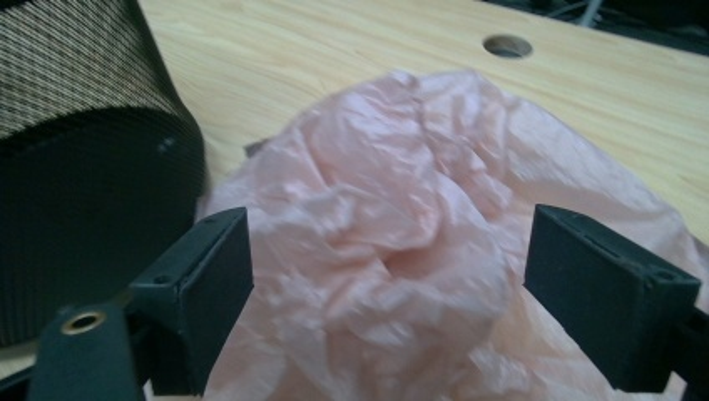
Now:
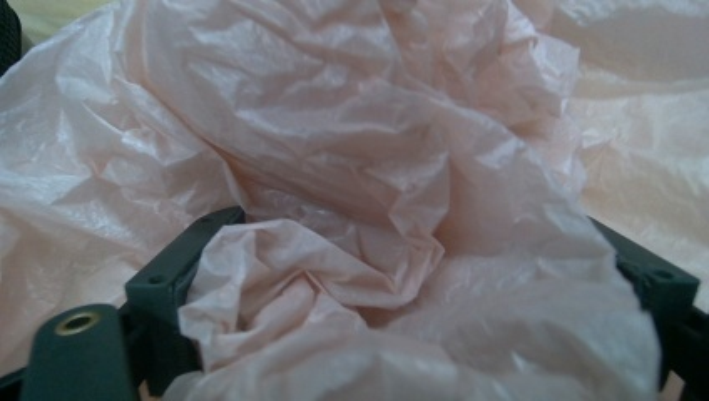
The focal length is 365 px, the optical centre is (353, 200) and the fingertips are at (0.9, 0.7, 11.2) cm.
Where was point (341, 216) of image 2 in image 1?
[393, 274]
